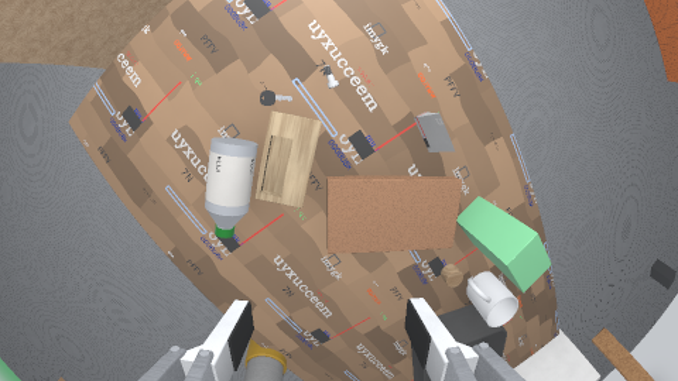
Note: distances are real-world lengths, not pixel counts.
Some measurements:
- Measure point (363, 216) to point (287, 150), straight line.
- 148 mm.
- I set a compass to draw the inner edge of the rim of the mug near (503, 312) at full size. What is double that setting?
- 67 mm.
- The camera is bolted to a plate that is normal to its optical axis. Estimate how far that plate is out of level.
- 17°.
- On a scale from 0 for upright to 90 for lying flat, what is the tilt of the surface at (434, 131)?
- 22°.
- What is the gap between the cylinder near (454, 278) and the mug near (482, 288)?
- 11 mm.
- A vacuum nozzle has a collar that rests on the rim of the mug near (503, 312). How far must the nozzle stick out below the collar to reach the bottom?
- 82 mm.
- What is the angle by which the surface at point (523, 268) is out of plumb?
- 90°.
